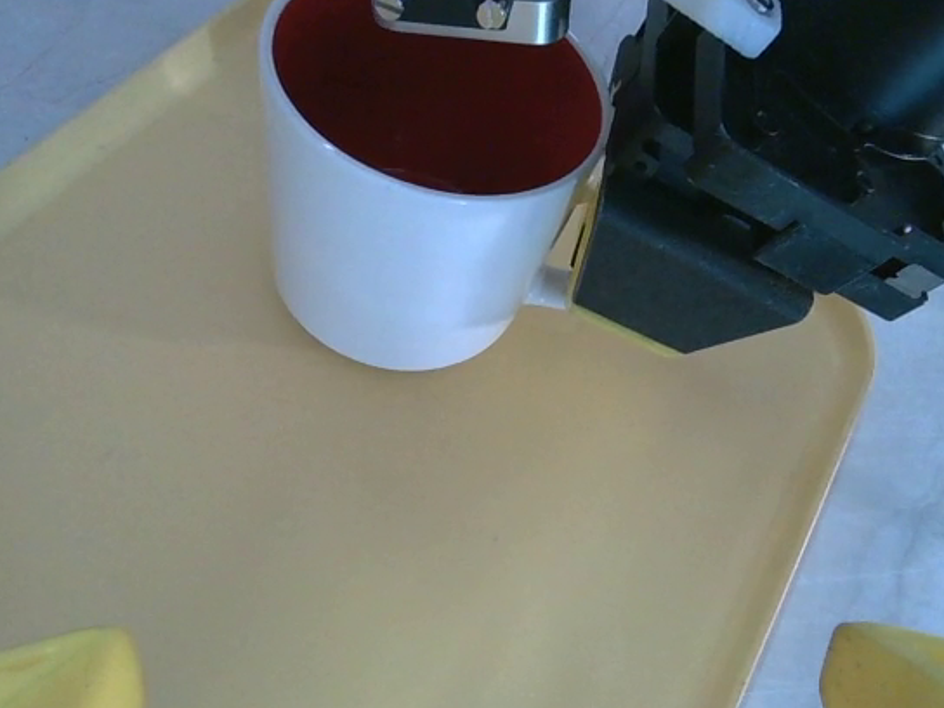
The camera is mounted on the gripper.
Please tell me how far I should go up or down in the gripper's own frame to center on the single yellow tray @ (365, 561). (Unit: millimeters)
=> down by 54 millimeters
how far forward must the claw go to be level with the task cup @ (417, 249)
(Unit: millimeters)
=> 86 millimeters
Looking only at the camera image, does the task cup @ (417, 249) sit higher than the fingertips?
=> yes
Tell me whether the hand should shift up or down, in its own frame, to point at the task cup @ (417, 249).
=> up
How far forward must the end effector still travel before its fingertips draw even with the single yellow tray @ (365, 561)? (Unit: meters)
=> 0.090 meters
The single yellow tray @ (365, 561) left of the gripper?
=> yes
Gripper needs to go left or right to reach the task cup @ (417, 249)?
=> left
